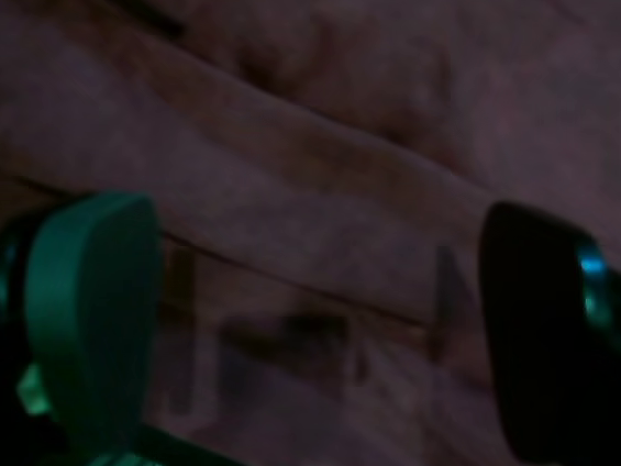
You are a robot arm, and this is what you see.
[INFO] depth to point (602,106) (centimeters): 15.5
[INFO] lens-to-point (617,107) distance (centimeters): 15.5
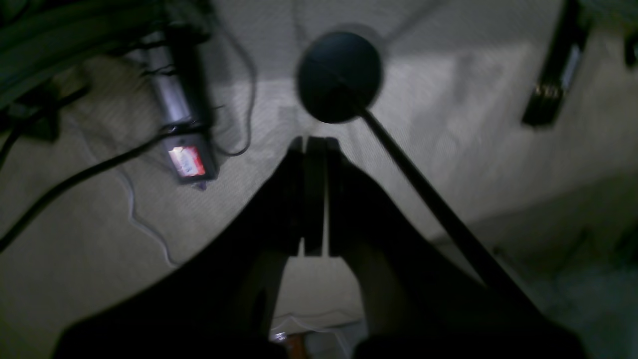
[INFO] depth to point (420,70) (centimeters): 27.8
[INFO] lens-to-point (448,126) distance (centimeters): 31.8
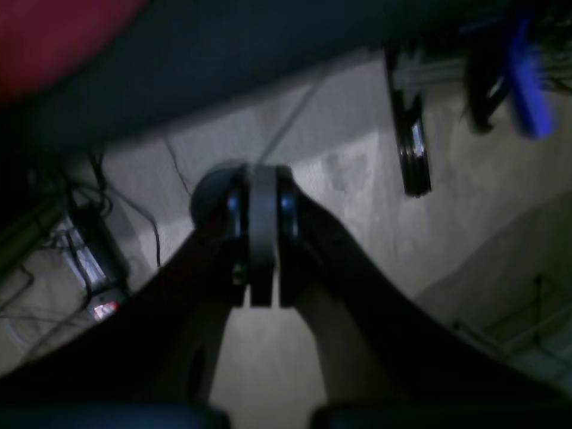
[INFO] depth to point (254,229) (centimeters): 8.9
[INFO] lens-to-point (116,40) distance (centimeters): 12.5
